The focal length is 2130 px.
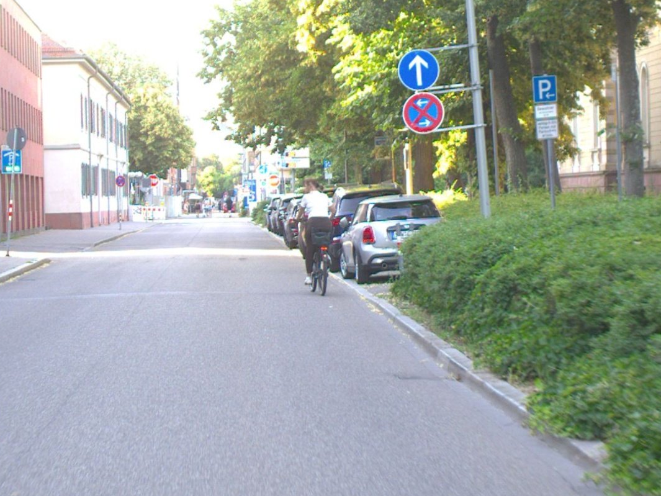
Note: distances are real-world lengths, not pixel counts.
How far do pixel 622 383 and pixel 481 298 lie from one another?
27.7 ft

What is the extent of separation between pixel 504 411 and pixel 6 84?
57450 mm

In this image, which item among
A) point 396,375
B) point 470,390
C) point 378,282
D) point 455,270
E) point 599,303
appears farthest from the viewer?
point 378,282

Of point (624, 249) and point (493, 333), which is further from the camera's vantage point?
point (493, 333)

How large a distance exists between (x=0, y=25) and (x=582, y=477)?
58987mm

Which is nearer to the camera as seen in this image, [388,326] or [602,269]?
[602,269]

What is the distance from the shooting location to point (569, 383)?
1591cm

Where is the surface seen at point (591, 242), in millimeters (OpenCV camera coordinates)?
(2409, -50, 19761)

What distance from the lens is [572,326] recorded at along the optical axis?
55.6 feet

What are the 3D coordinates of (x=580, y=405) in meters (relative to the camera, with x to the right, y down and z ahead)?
(1.58, 0.99, 13.57)

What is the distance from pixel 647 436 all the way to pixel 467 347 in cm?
947

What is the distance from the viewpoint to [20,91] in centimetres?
7612

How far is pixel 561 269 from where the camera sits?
18.8m

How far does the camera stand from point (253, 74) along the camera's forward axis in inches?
2666

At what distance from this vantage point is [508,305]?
19.6 metres

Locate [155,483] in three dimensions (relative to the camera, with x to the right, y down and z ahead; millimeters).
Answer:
(-935, 1248, 11345)

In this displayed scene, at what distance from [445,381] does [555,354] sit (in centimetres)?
227

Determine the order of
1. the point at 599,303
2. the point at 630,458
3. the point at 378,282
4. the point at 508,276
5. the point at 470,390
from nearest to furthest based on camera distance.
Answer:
the point at 630,458
the point at 599,303
the point at 470,390
the point at 508,276
the point at 378,282

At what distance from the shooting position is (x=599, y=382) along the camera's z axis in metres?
13.9

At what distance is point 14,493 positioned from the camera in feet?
35.8

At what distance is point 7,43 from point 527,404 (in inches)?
2273

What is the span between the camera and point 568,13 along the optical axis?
36.3 meters

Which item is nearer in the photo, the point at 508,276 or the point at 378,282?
the point at 508,276
